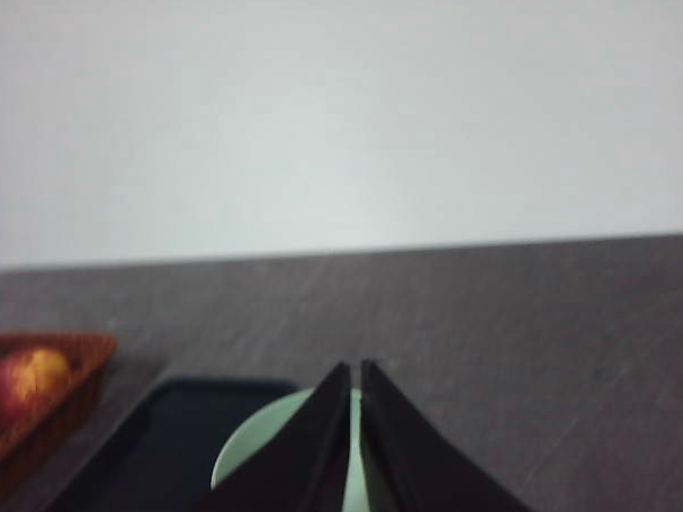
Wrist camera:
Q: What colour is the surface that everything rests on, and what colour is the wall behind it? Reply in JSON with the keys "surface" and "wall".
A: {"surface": "dark grey", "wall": "white"}
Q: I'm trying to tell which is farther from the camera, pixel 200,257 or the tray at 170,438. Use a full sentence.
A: Seen from the camera, of pixel 200,257 and the tray at 170,438 the further one is pixel 200,257.
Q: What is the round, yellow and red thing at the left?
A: A piece of fruit, perhaps an apple or peach
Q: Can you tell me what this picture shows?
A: A dark gripper reaches over a pale green round-edged object by a dark tray, with a reddish-brown container of fruit to the left, all on a dark grey surface in front of a white wall.
